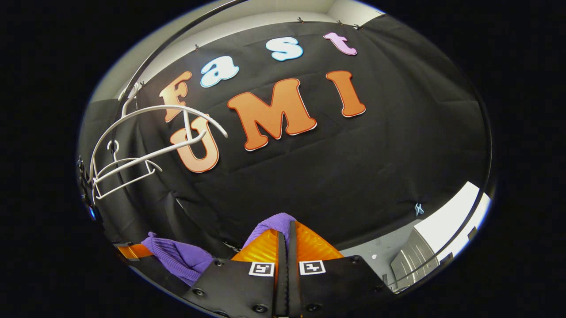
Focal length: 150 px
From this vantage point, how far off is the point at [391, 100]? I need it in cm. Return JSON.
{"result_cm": 62.5}
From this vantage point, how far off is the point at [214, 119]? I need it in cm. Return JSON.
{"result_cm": 64.8}
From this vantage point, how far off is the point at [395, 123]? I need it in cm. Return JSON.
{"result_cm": 66.3}
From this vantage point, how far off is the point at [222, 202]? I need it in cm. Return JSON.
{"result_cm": 77.8}
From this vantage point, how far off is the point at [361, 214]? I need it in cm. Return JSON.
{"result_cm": 81.6}
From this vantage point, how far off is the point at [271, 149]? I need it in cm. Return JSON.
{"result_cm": 69.1}
